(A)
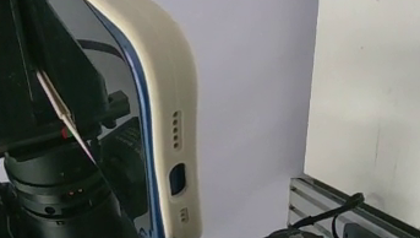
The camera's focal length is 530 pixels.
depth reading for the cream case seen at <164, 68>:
137 mm
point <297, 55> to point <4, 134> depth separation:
519 mm
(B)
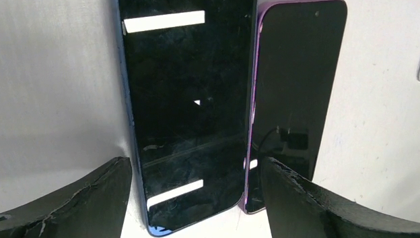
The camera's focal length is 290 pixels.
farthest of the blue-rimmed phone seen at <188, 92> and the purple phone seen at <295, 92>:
the purple phone
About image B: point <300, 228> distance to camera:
93 mm
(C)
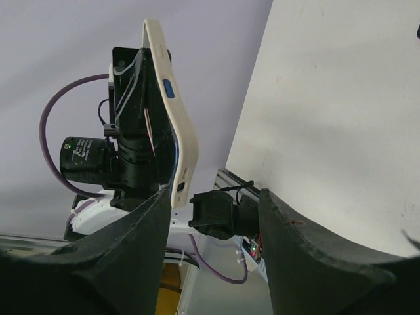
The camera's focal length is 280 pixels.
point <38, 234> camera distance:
754 mm
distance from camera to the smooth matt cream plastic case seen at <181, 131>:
168 mm
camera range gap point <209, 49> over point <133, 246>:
694 mm
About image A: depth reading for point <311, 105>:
719 mm
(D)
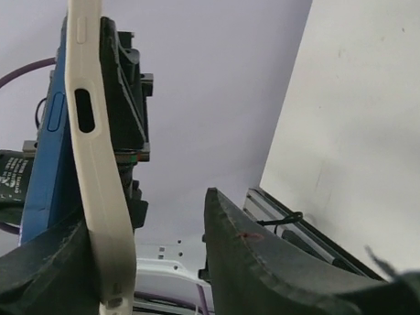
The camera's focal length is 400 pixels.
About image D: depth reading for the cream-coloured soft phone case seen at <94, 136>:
119 mm
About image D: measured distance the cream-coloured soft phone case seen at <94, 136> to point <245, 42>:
686 mm
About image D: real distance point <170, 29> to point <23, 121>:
328 mm
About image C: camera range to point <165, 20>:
732 mm
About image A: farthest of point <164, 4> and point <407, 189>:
point <164, 4>
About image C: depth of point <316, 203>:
445 mm
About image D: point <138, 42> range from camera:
727 mm
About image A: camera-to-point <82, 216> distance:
299 mm
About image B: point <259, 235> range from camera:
245 mm
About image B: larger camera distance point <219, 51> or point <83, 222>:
point <219, 51>
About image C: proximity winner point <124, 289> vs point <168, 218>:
point <124, 289>
